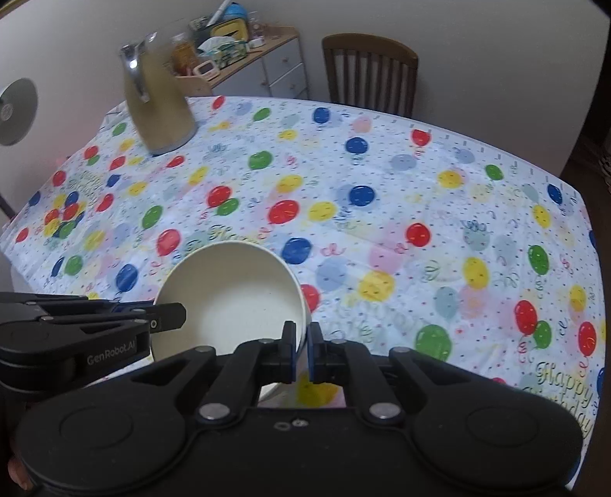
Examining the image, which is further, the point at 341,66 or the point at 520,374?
the point at 341,66

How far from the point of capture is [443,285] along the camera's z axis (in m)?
0.333

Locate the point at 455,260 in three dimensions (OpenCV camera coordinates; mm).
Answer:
(201, 14, 350)

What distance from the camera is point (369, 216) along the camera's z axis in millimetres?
409

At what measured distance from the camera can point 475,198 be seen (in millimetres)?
407

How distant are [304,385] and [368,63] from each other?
120.4 cm

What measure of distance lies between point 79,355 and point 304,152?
48.3 cm

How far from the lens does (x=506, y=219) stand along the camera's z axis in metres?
0.377

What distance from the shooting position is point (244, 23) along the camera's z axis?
909mm

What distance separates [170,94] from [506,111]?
1200 mm

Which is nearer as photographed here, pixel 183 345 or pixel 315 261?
pixel 183 345

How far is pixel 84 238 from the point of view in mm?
458

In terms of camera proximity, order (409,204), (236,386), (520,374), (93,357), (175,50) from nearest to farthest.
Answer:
1. (236,386)
2. (93,357)
3. (520,374)
4. (409,204)
5. (175,50)

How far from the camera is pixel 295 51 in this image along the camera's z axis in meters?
1.067

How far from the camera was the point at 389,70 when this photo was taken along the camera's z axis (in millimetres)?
959

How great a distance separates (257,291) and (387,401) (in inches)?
5.63

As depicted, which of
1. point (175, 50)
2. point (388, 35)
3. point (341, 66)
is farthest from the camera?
point (341, 66)

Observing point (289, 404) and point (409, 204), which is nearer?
point (289, 404)

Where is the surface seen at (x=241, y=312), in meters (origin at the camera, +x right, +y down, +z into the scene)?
(-0.044, 0.043, 0.192)

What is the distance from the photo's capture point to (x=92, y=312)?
0.506 ft

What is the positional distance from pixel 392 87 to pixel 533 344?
1079 mm

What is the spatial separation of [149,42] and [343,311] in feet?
3.413

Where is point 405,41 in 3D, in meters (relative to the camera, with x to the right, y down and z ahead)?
(0.399, -0.824, 0.882)
